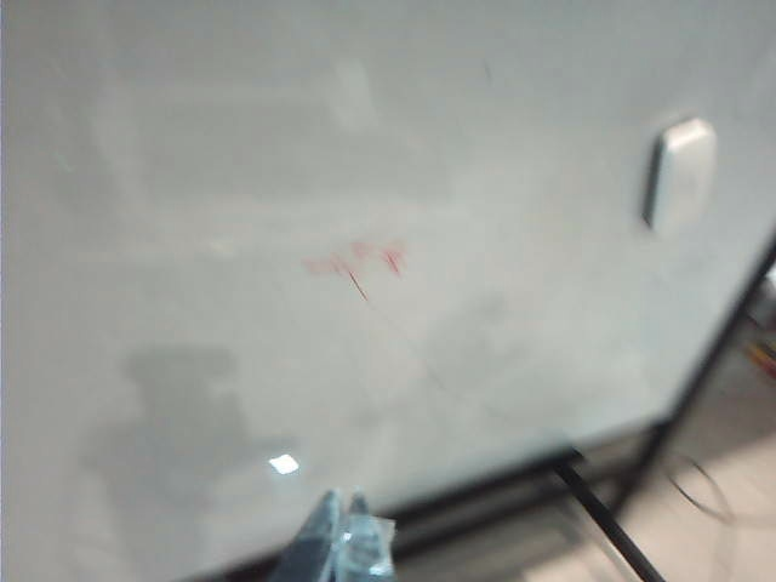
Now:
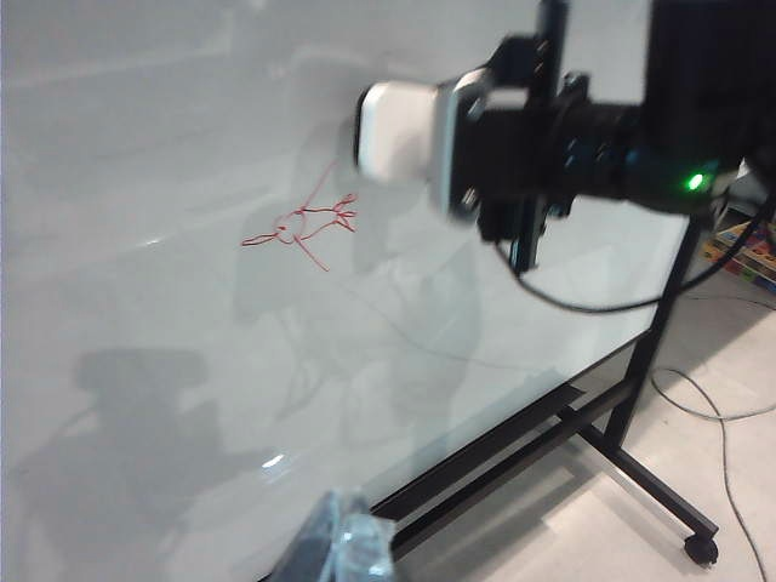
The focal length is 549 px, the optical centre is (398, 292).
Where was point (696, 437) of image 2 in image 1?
[699, 532]
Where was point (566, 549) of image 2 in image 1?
out of view
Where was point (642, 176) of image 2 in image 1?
moved
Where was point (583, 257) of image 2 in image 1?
[611, 333]
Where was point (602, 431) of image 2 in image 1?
[604, 504]
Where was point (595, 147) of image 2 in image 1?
moved
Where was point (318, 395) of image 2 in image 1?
[343, 406]
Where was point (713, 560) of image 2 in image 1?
out of view
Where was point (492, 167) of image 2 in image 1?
moved
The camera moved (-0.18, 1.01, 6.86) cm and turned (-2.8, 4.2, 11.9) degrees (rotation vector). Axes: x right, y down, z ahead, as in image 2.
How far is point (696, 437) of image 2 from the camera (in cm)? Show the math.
Same point in image 1: (699, 532)
Lens distortion: small
Corrected for the turn = (699, 532) rotated by (2.8, -4.2, -11.9) degrees = (682, 433)
Disparity in x = 682 - 696 = -14 px
Pixels from centre = 682 - 398 = 284 px
Depth = (focal length · move right - pixels from centre · move ahead) / disparity = (549 · (-0.18) - 284 · 6.86) / (-14) = (-98.82 - 1948.24) / (-14) = -2047.06 / (-14) = 146.2 cm
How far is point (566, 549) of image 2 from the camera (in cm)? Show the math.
Same point in image 1: out of view, so can't triangulate
Depth by eye ≈ 119.5 cm
